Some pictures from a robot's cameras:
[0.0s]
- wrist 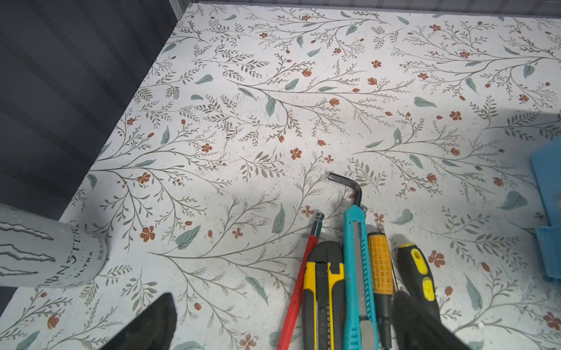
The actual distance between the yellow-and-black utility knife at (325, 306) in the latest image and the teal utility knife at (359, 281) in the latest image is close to 43 mm.
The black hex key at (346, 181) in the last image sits 274 mm from the camera.
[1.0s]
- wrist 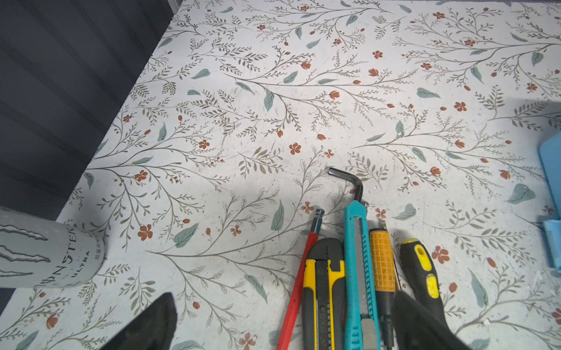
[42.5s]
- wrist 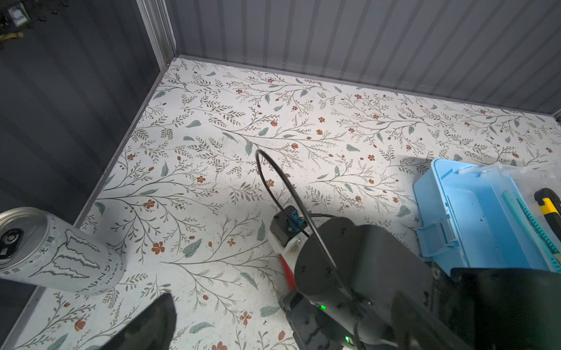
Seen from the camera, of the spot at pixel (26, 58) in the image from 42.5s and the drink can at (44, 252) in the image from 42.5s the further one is the spot at pixel (26, 58) in the image from 42.5s.
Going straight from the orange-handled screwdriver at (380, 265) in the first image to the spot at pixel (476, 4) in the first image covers 539 mm.
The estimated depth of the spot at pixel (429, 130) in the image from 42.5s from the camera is 554 mm.
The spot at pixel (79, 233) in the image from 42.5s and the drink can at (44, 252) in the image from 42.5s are 46 mm apart.
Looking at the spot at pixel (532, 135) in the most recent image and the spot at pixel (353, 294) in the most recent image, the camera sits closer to the spot at pixel (353, 294) in the most recent image.
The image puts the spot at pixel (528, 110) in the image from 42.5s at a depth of 686 mm.
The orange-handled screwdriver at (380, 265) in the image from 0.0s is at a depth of 219 mm.
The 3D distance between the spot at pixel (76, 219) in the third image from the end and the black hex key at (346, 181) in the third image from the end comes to 347 mm.
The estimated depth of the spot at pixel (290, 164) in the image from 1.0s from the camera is 286 mm.
